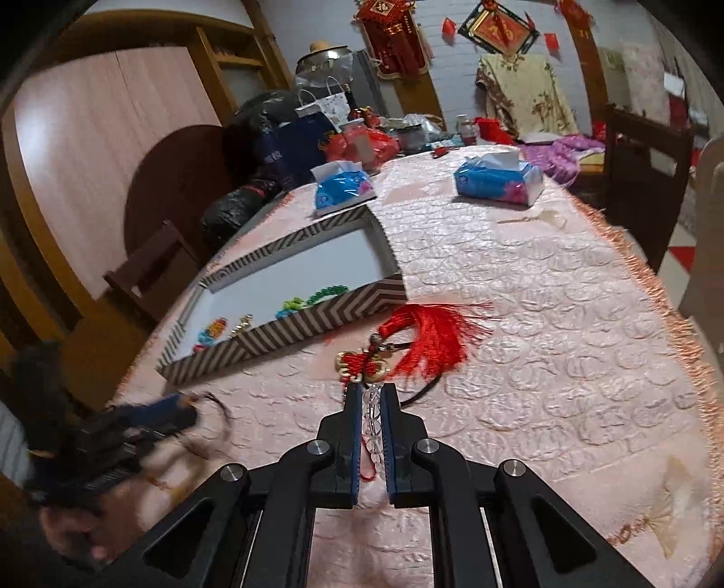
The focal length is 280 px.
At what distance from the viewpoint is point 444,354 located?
8.41 inches

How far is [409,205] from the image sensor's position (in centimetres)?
46.2

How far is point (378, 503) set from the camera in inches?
5.86

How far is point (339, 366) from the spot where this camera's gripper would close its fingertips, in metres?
0.115

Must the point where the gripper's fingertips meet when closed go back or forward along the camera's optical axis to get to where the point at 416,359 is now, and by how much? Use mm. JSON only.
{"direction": "forward", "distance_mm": 91}

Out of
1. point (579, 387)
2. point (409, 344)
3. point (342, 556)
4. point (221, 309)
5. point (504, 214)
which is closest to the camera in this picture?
point (342, 556)

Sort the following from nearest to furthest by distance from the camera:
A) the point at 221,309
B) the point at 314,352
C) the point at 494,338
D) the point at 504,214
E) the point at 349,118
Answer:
1. the point at 494,338
2. the point at 314,352
3. the point at 504,214
4. the point at 221,309
5. the point at 349,118

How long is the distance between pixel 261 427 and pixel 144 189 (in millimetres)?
1249

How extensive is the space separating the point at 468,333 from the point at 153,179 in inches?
54.16

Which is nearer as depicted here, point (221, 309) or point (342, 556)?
point (342, 556)

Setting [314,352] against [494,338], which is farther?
[314,352]

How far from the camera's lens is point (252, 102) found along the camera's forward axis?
1.078 meters

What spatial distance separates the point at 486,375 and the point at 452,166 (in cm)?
59.8

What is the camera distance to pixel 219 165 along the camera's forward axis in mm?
1217

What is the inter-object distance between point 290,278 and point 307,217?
0.900 feet

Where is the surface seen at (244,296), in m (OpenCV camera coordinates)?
(-0.188, -0.039, 0.410)

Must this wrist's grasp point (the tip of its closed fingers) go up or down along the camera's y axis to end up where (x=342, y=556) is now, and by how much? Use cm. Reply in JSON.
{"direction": "down", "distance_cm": 10.7}

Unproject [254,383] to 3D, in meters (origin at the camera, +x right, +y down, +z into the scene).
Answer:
(-0.110, 0.063, 0.264)

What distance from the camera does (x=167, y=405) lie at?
187 millimetres

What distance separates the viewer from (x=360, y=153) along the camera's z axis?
708 mm

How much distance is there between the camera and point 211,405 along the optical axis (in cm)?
26.0

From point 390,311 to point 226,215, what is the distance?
0.895 metres

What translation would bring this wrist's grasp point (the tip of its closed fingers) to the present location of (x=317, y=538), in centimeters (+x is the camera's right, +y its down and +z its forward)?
(-3.1, 10.4, 1.0)

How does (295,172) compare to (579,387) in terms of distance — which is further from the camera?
(295,172)

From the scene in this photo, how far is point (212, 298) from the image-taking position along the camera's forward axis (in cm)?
45.6

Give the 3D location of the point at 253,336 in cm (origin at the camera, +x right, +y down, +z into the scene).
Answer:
(-11.4, 1.5, 27.2)

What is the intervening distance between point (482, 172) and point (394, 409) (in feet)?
1.378
